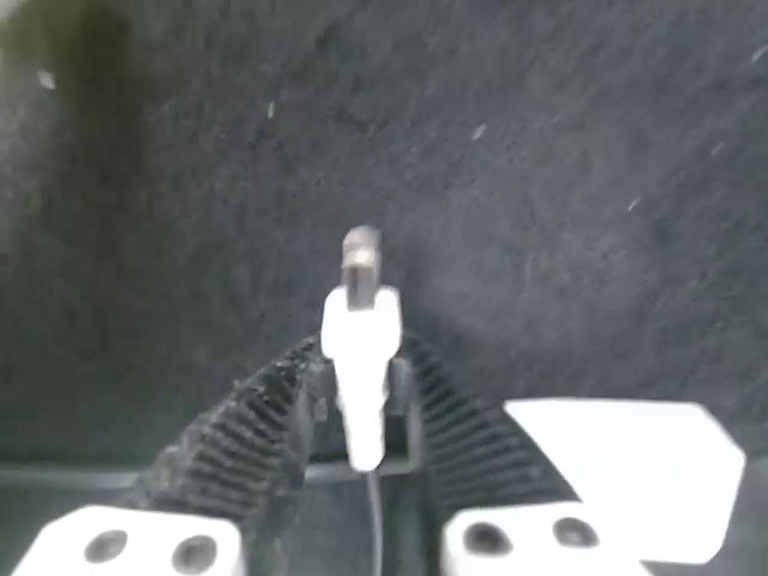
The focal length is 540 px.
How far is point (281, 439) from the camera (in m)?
0.092
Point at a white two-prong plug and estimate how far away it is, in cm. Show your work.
Position in the image: (358, 325)
Edge pixels: (320, 344), (396, 353)
Size in the image = √((396 - 320)² + (353 - 344)²) = 77 px
Physical size ≈ 1.7 cm
Depth = focal length · physical size / size in the image = 540 · 1.7 / 77 = 11.9 cm
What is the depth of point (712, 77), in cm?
10.7
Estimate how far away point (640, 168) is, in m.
0.113
